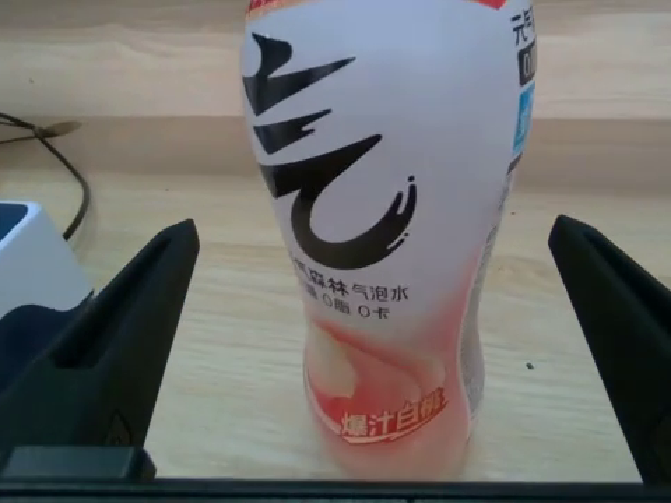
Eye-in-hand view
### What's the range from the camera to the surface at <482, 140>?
8.6 cm

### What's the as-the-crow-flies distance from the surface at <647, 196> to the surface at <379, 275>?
29.0 cm

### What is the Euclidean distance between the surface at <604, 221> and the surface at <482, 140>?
25.2 cm

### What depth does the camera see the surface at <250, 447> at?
19.9 cm

